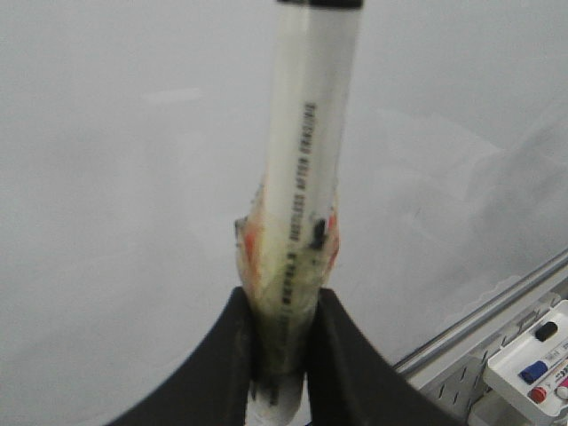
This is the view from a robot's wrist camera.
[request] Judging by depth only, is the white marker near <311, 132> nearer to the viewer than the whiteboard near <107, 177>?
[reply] yes
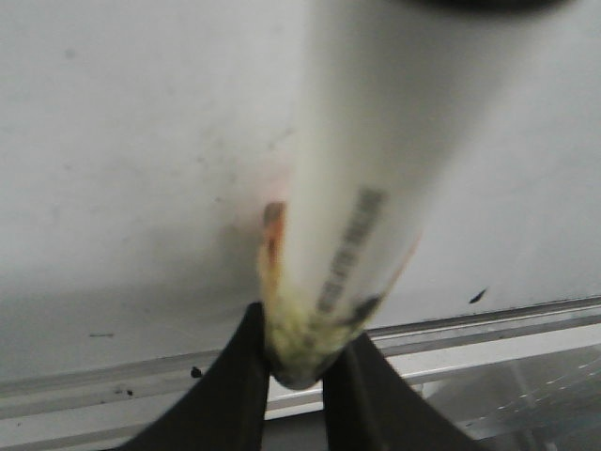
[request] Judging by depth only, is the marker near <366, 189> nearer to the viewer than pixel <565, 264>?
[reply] yes
